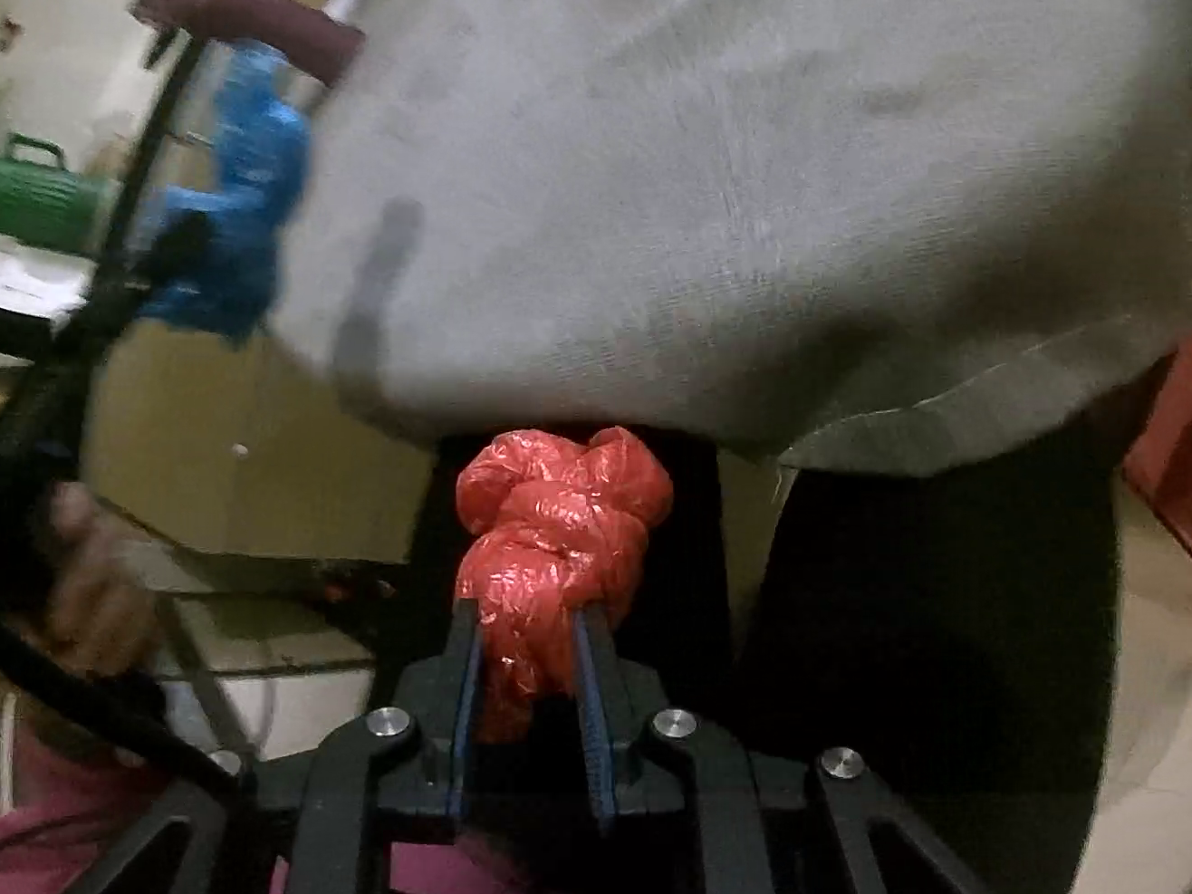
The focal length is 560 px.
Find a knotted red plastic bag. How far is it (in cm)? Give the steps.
Pixel: (561, 514)
Edge pixels: (456, 584), (638, 584)
Apparent size = 638 − 456 = 182 px
Physical size ≈ 4.2 cm
Depth = focal length × physical size / apparent size = 560 × 4.2 / 182 = 12.9 cm
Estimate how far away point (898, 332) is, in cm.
10.5
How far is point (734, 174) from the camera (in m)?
0.13
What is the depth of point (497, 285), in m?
0.19
